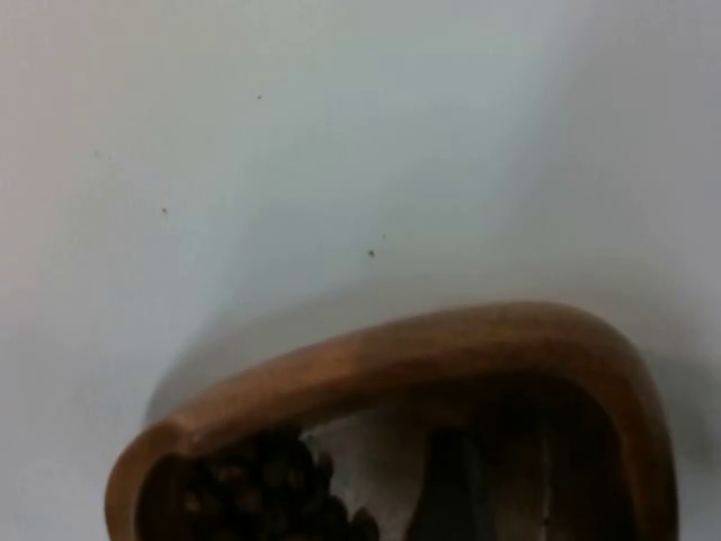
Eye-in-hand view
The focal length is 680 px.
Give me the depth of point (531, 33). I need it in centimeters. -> 12.6
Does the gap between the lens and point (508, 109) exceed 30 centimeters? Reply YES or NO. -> NO.
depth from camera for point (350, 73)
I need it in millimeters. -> 129
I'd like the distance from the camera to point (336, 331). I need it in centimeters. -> 13.3
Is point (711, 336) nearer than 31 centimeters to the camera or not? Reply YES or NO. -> YES.
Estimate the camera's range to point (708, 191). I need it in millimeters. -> 126
